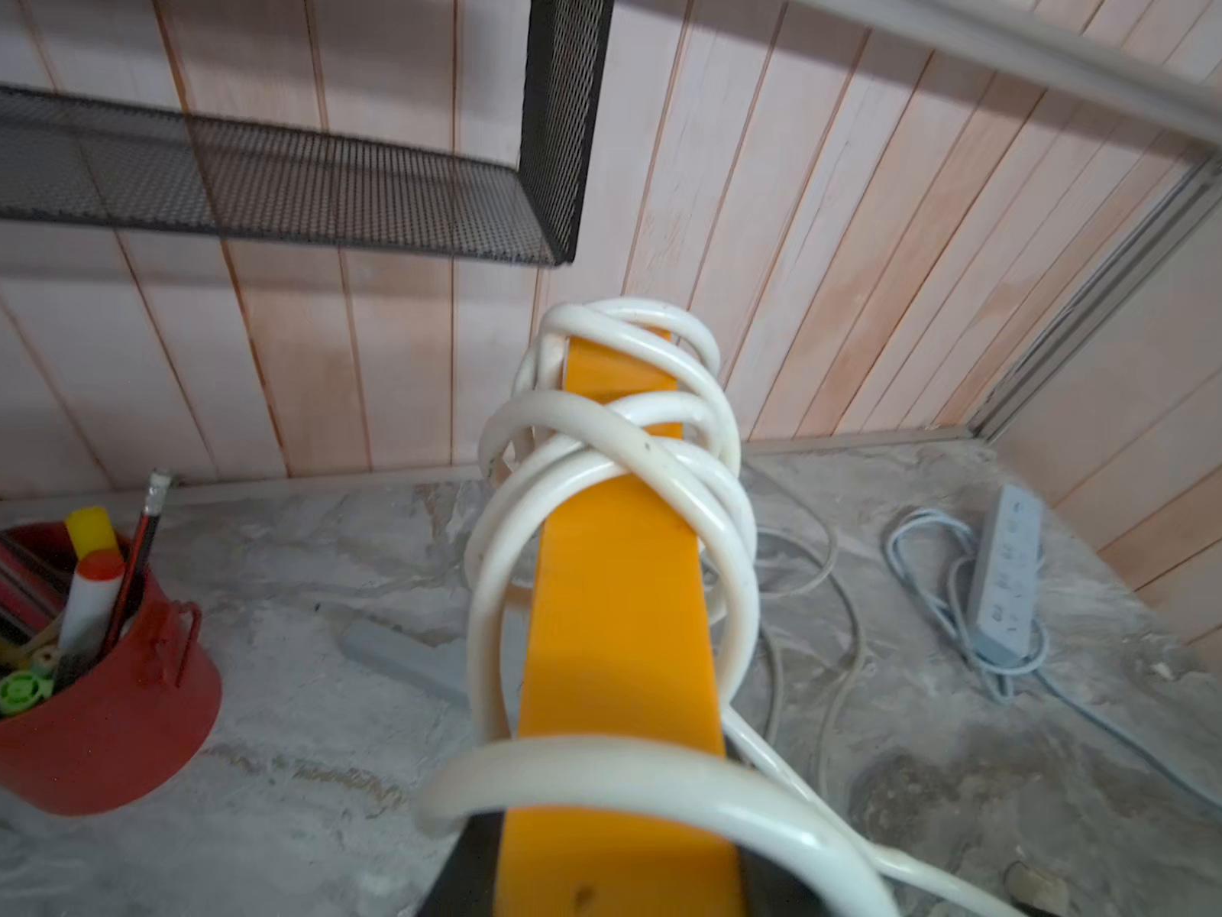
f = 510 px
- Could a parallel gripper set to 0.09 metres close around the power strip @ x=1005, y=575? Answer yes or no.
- yes
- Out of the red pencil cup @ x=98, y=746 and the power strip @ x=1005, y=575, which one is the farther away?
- the power strip
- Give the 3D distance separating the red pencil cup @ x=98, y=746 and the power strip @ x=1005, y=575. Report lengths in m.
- 0.651 metres
